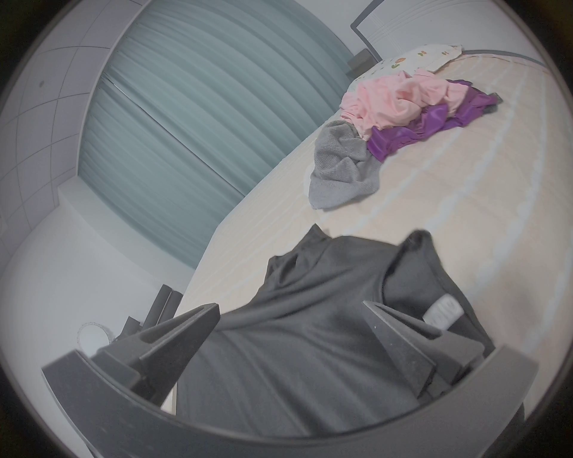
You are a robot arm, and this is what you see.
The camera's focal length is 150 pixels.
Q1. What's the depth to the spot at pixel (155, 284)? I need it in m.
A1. approximately 1.771 m

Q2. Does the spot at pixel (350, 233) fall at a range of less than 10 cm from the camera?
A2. no

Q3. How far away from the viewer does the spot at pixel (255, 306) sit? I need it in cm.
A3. approximately 26.0 cm

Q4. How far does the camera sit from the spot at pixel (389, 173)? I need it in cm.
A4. approximately 22.3 cm

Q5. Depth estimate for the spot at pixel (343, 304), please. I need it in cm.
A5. approximately 15.0 cm

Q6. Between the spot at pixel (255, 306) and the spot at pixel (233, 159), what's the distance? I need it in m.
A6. approximately 1.440 m

